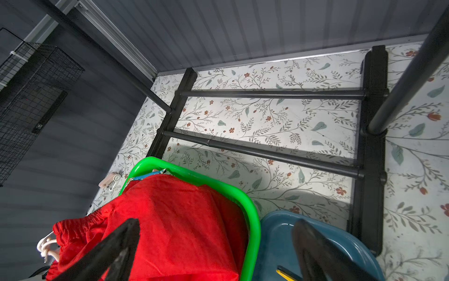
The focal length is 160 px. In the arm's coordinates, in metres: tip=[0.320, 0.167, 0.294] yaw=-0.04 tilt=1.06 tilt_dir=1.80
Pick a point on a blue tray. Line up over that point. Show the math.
Blue tray: pixel (277, 238)
Spot straight below the gripper: (278, 236)
Gap right in the image: about -0.005 m
Gap up in the image: about -0.003 m
Image right, in the arm's axes = (cos(yaw), sin(yaw)) = (cos(-0.04), sin(-0.04)) = (0.999, -0.040)
Image up, in the arm's axes = (-sin(yaw), cos(yaw)) = (0.040, 0.999)
Move = gap right * image right + gap up * image up = -0.005 * (0.999, -0.040) + (-0.003) * (0.040, 0.999) = (-0.005, -0.003) m
Target = tip + move = (0.320, 0.167) + (-0.005, -0.003) = (0.315, 0.164) m
Length of the move = sqrt((-0.005)^2 + (-0.003)^2) = 0.006 m
Already lined up (within 0.02 m)? 0.006 < 0.02, so yes
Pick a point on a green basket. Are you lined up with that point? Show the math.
Green basket: pixel (252, 231)
Spot straight below the gripper: (278, 236)
Gap right in the image: about -0.028 m
Gap up in the image: about 0.005 m
Image right, in the arm's axes = (cos(yaw), sin(yaw)) = (cos(-0.04), sin(-0.04)) = (0.999, -0.040)
Image up, in the arm's axes = (-sin(yaw), cos(yaw)) = (0.040, 0.999)
Move = gap right * image right + gap up * image up = -0.028 * (0.999, -0.040) + 0.005 * (0.040, 0.999) = (-0.028, 0.006) m
Target = tip + move = (0.320, 0.167) + (-0.028, 0.006) = (0.292, 0.173) m
Length of the move = sqrt((-0.028)^2 + 0.006^2) = 0.029 m
Lined up (within 0.02 m)? 0.029 >= 0.02, so no
